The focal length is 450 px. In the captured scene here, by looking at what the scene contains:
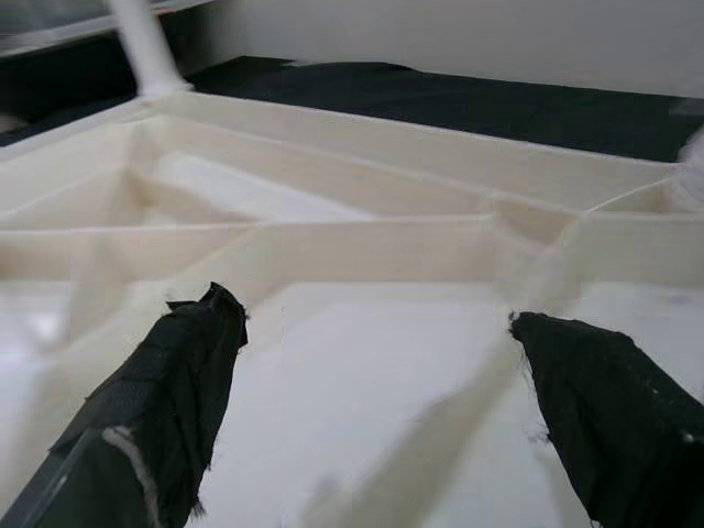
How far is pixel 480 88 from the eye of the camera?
1.449 feet

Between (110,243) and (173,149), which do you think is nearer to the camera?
(110,243)

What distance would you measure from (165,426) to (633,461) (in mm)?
68

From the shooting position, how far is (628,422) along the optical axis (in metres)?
0.066

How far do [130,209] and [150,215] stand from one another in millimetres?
18

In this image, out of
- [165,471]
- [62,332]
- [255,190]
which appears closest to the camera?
[165,471]

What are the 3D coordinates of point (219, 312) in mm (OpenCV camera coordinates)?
(-28, 10, 89)

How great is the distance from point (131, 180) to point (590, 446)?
34.3 centimetres

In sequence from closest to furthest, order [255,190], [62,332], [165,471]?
[165,471] → [62,332] → [255,190]

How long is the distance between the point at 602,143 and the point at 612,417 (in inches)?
12.21

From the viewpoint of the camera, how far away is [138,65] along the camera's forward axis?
0.432 m

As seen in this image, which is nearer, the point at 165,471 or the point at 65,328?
the point at 165,471

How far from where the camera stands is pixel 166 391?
64mm

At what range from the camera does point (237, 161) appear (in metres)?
0.333

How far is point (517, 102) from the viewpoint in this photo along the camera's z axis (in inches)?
16.06

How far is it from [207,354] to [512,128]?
0.349m

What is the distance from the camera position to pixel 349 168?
265 millimetres

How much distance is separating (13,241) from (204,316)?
24.8 cm

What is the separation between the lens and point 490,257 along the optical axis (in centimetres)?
19.0

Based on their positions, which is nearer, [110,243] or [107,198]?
[110,243]

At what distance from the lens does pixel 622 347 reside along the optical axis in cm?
7.3

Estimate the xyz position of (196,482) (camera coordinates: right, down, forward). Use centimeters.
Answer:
(-2.7, 3.6, 7.4)

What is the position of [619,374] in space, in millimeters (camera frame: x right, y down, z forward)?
(40, 17, 68)
